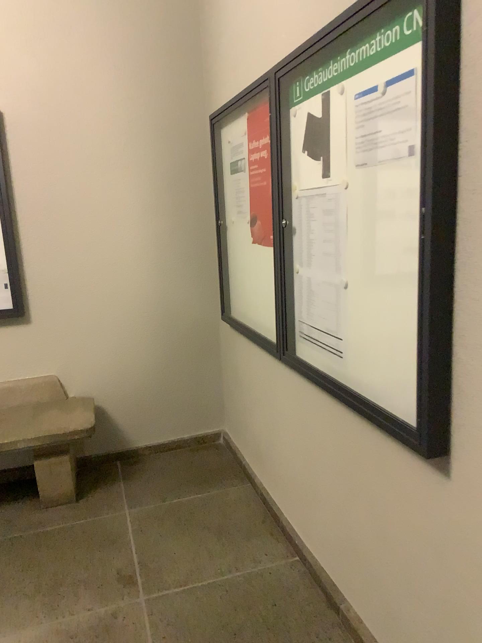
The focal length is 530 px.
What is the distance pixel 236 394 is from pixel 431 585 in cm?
182

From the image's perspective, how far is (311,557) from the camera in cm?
216

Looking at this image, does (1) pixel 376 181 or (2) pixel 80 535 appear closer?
(1) pixel 376 181

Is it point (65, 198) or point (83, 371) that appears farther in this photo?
point (83, 371)

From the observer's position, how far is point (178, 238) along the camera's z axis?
3.23 metres

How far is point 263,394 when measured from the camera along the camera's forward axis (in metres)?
2.65

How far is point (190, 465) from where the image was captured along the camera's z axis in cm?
320

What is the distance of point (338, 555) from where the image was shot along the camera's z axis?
195cm

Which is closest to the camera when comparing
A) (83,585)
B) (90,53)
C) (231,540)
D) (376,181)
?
(376,181)

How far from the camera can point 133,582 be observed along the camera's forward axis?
2.20m

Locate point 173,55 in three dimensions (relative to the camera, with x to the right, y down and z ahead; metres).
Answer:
(-0.38, -1.48, 3.04)

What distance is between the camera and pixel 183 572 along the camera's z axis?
224 cm

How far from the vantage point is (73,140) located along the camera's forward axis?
296 centimetres

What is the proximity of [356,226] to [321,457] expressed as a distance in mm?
924

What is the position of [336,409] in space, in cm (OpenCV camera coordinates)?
(34, 33, 187)

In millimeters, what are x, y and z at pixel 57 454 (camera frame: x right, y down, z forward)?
(-949, 730, 2775)

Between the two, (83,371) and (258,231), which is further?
(83,371)

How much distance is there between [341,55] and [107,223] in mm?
1881

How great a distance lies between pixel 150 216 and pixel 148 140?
43 centimetres

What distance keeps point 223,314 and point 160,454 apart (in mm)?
982

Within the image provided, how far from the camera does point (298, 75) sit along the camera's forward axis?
183 centimetres

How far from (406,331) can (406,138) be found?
0.49 meters

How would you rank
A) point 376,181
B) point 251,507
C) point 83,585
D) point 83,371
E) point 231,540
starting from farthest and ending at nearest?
1. point 83,371
2. point 251,507
3. point 231,540
4. point 83,585
5. point 376,181
